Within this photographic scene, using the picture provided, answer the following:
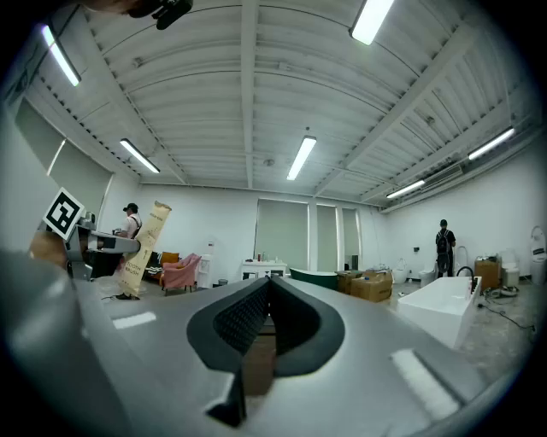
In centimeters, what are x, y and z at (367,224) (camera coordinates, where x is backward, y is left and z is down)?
(-379.2, -332.1, 33.6)

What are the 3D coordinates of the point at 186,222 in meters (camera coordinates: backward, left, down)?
(-3.145, 2.261, 0.198)

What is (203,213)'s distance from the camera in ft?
10.735

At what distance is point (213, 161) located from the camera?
8.430 ft

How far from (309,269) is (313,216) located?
1.495 meters

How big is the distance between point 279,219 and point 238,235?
1225mm

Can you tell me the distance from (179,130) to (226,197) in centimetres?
206.6

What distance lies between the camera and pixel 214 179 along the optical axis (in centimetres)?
330.7

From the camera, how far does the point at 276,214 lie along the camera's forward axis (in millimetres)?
3627

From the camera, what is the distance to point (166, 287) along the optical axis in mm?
1705

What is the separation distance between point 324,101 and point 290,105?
1.427 ft

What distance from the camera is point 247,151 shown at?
2014 mm

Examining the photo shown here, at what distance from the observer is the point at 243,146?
2.140 metres

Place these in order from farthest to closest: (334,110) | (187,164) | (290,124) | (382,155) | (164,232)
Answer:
(164,232)
(187,164)
(382,155)
(290,124)
(334,110)

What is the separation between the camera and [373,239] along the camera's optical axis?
144.54 inches

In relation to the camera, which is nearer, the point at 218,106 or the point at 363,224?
the point at 218,106

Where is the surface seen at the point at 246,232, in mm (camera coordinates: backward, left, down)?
(-3338, 625, 461)

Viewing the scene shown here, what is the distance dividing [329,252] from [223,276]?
2.982m

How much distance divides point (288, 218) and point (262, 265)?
154.1 cm

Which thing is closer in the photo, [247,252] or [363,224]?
[247,252]

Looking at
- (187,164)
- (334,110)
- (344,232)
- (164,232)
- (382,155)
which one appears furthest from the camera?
(344,232)

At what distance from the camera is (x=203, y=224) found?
126.14 inches

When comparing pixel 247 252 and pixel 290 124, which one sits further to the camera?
pixel 247 252
